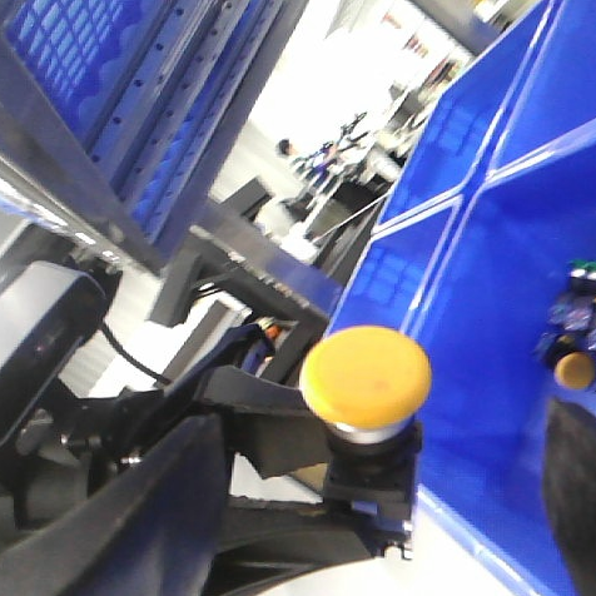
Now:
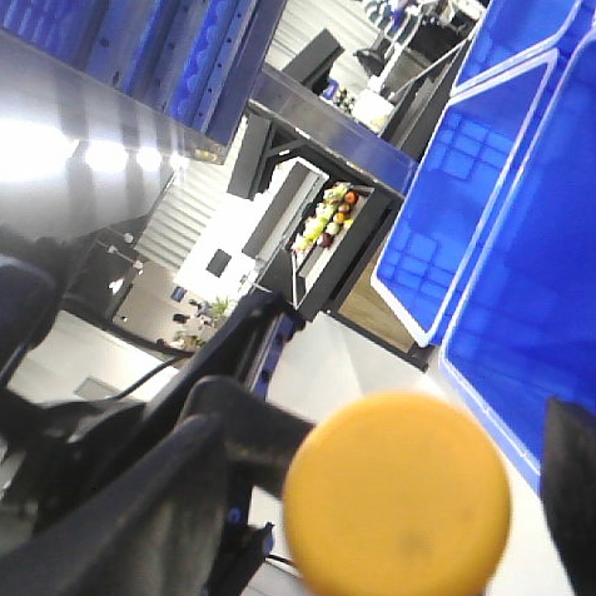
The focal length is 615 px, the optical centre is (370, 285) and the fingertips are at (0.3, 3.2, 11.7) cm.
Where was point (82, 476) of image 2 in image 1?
[127, 425]
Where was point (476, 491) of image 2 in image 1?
[413, 363]
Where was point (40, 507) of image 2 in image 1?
[101, 440]
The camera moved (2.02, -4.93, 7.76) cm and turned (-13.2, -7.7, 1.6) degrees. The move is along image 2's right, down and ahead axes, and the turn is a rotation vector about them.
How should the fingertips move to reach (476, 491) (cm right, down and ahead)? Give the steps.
Same point in image 1: (413, 363)
Lens distortion: small
Corrected for the turn = (413, 363) rotated by (13.2, 7.7, -1.6) degrees = (498, 218)
Parallax in y = 218 - 491 = -273 px
Pixels from centre = 218 - 285 = -67 px
Depth = (focal length * move down - pixels from centre * move ahead) / parallax = (615 * (-4.93) - (-67) * 7.76) / (-273) = (-3031.95 - (-519.92)) / (-273) = -2512.03 / (-273) = 9.2 cm
Right of the camera = (x - centre x) * depth / focal length = (476 - 370) * 9.2 / 615 = 1.6 cm
Down from the camera = (y - centre y) * depth / focal length = (491 - 285) * 9.2 / 615 = 3.1 cm
From the fingertips = (right, down, depth) - fingertips = (1.6, 3.1, 9.2) - (0.3, 3.2, 11.7) = (1.3, -0.1, -2.5) cm
Between the fingers? yes
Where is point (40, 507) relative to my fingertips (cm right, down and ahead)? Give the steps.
Same point in image 1: (101, 440)
Lens distortion: small
Corrected for the turn = (101, 440) rotated by (13.2, 7.7, -1.6) degrees = (203, 297)
Parallax in y = 297 - 507 = -210 px
Pixels from centre = 297 - 285 = 12 px
Depth = (focal length * move down - pixels from centre * move ahead) / parallax = (615 * (-4.93) - 12 * 7.76) / (-210) = (-3031.95 - 93.12) / (-210) = -3125.07 / (-210) = 14.9 cm
Right of the camera = (x - centre x) * depth / focal length = (40 - 370) * 14.9 / 615 = -8.0 cm
Down from the camera = (y - centre y) * depth / focal length = (507 - 285) * 14.9 / 615 = 5.4 cm
From the fingertips = (right, down, depth) - fingertips = (-8.0, 5.4, 14.9) - (0.3, 3.2, 11.7) = (-8.3, 2.2, 3.2) cm
Between the fingers? no
